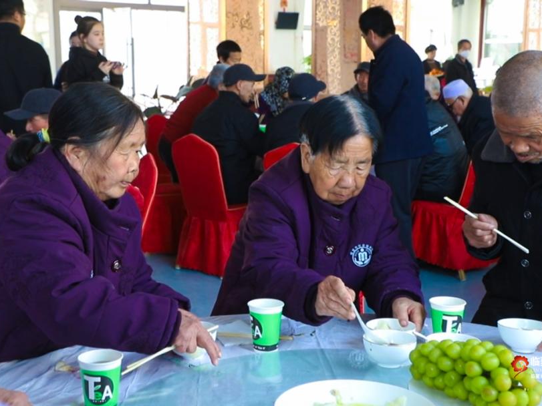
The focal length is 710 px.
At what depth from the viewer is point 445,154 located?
448cm

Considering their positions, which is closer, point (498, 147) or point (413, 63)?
point (498, 147)

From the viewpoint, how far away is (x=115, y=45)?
1227cm

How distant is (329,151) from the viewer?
1.90 m

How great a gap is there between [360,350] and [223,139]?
3.26m

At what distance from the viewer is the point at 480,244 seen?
1960mm

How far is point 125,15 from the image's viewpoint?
1228 cm

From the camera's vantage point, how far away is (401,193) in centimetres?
411

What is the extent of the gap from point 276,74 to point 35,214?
4349mm

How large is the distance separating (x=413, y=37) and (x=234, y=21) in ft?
12.3

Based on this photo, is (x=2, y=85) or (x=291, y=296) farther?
(x=2, y=85)

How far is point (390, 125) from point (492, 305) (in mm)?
2240

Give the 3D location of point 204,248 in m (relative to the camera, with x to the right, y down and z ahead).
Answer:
(-0.42, 0.29, 4.50)

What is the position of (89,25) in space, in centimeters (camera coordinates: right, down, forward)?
(-125, -122, 488)

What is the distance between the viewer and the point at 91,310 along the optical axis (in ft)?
4.44

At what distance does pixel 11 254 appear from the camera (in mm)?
1383

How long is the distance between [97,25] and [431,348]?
423 centimetres

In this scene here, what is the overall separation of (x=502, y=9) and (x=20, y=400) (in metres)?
15.2

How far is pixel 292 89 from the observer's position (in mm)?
4719

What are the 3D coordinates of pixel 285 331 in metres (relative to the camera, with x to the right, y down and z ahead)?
(0.03, 0.30, 1.66)

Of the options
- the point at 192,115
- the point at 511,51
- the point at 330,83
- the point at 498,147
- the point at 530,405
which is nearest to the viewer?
the point at 530,405

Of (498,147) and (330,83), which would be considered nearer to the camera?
(498,147)

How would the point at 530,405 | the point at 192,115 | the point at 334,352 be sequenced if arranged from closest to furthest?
the point at 530,405 < the point at 334,352 < the point at 192,115
